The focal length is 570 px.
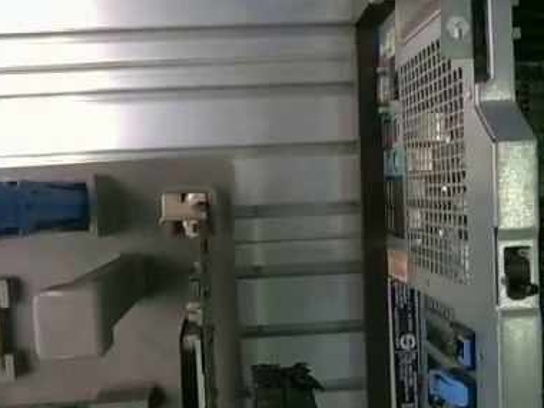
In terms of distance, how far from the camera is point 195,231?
0.970ft

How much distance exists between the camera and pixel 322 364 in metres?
0.383

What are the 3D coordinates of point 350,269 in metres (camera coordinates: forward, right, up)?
(0.383, 0.053, -0.045)

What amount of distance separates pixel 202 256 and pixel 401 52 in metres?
0.159

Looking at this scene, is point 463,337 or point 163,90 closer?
point 463,337

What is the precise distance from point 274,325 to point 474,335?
17.1 centimetres

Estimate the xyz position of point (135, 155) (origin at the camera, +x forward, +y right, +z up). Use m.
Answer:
(0.375, -0.092, 0.032)

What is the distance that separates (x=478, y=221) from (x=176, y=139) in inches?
8.43

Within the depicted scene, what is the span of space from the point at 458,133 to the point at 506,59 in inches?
1.38

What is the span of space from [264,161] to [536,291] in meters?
0.205

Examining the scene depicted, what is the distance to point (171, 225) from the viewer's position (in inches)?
13.04

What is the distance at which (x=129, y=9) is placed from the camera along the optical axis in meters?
0.373

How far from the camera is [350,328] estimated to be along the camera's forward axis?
0.384 m

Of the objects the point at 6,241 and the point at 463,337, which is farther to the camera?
the point at 6,241

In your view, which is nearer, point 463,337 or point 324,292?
point 463,337

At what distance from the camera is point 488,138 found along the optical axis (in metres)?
0.216

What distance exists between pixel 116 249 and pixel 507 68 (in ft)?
0.835

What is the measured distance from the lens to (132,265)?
13.82 inches

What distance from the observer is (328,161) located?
382 millimetres

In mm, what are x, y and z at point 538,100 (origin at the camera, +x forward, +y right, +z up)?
(363, 170, 66)

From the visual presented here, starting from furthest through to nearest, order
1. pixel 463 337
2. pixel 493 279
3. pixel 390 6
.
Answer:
pixel 390 6, pixel 463 337, pixel 493 279

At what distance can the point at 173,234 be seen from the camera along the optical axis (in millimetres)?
336

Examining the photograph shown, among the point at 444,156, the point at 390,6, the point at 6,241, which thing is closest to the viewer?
the point at 444,156
